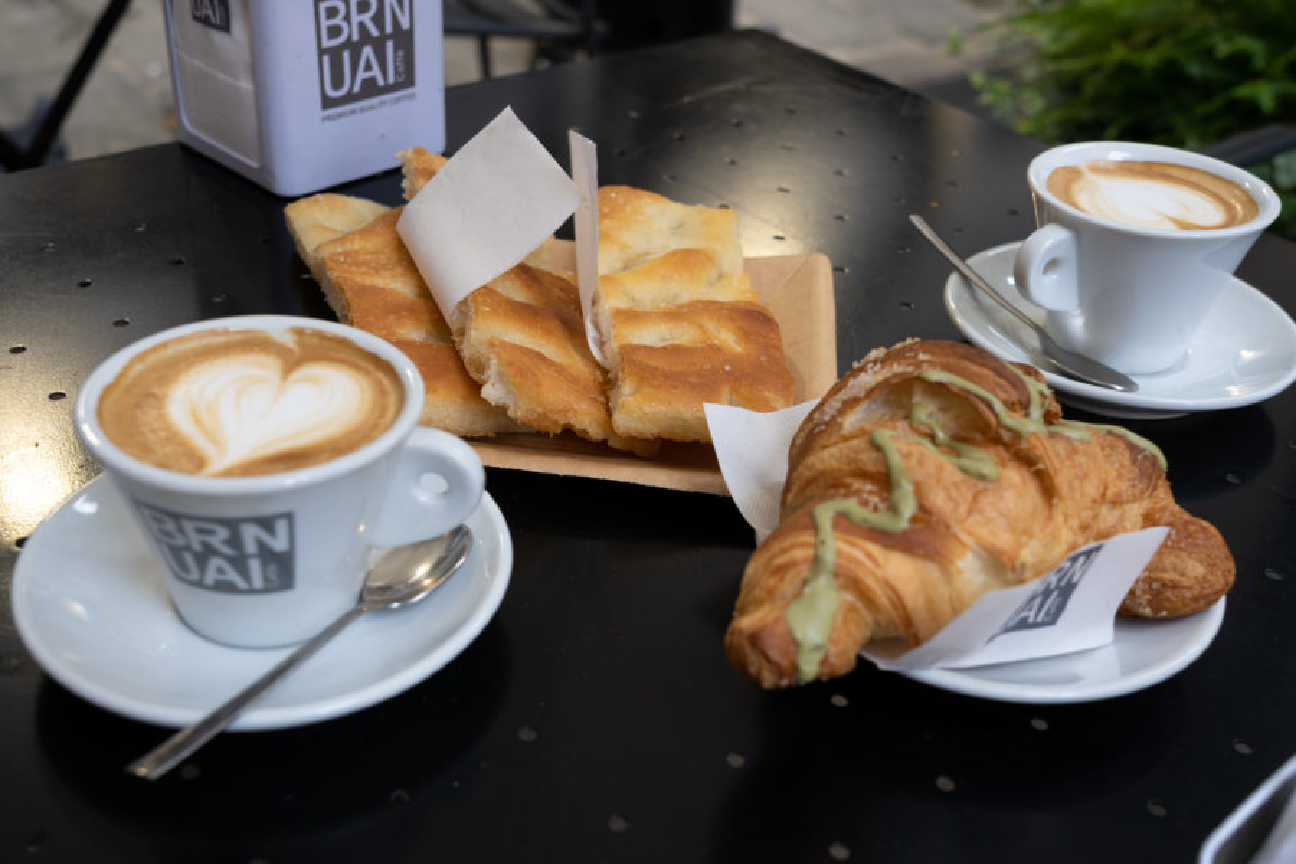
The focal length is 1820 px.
To pick up the white ceramic cup @ (x=287, y=509), how wide is it across?
a. 0.417 meters b. 0.197 meters c. 0.094 meters
Answer:
c
Order the focaccia slice @ (x=530, y=343) and the white ceramic cup @ (x=287, y=509) by distance to the camera: which is closest?
a. the white ceramic cup b. the focaccia slice
Answer:
a
Guess how far the white saucer @ (x=186, y=671) is from the lens.
a. 0.889 meters b. 0.495 meters c. 1.598 meters
Answer:
b
Next, the distance between the croissant @ (x=949, y=513) and the metal spoon @ (x=378, y=592).
a. 0.098 meters b. 0.165 meters
Answer:
b
